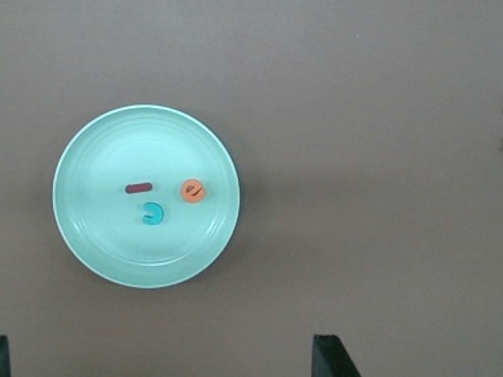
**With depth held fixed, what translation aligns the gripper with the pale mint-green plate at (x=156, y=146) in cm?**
Left: 3.1 cm, up: 3.5 cm

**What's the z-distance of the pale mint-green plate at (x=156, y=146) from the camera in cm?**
55.1 cm

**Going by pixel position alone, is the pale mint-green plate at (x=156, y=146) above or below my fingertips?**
Above

